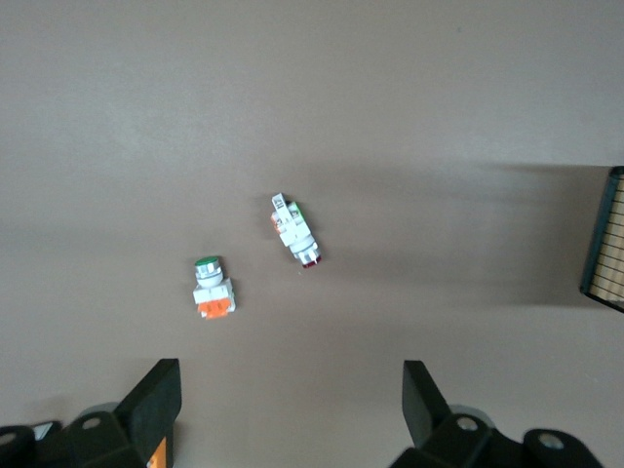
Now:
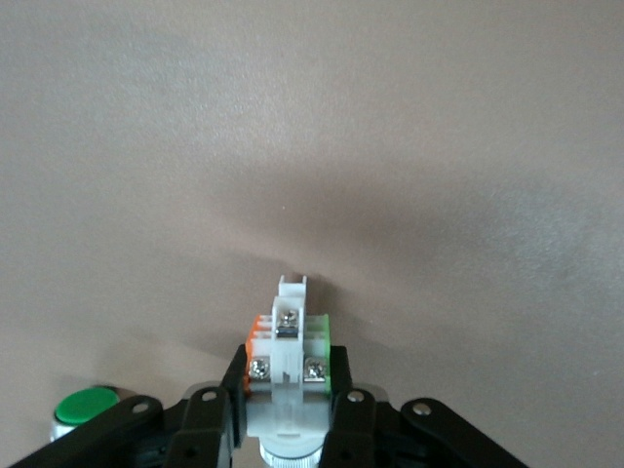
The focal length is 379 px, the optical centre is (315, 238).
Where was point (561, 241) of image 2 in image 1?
[366, 139]
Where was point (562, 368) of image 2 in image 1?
[386, 188]
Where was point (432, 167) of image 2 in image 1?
[309, 125]
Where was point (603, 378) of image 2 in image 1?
[402, 188]
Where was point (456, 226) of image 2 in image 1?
[326, 145]
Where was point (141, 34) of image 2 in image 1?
[186, 108]
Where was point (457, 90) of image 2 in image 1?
[309, 95]
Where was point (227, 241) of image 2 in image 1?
[241, 177]
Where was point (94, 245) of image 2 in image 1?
[188, 196]
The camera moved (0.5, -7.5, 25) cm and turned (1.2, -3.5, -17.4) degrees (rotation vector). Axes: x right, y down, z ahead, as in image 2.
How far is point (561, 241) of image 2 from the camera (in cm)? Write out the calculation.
Same point in image 1: (366, 139)
Lens distortion: small
With the camera's turn undone = (366, 139) rotated by (-1.2, 3.5, 17.4) degrees = (416, 170)
Shift in x = 416 - 561 = -145 px
Pixels from centre = 416 - 315 = 101 px
Depth = (focal length * move right - pixels from centre * move ahead) / shift = (379 * 0.5 - 101 * 25) / (-145) = (189.5 - 2525) / (-145) = -2335.5 / (-145) = 16.1 cm
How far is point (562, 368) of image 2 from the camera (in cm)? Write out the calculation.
Same point in image 1: (386, 188)
Lens distortion: small
With the camera's turn undone = (386, 188) rotated by (-1.2, 3.5, 17.4) degrees = (420, 223)
Shift in y = 223 - 368 = -145 px
Pixels from centre = 223 - 238 = -15 px
Depth = (focal length * move down - pixels from centre * move ahead) / shift = (379 * (-7.5) - (-15) * 25) / (-145) = (-2842.5 - (-375)) / (-145) = -2467.5 / (-145) = 17.0 cm
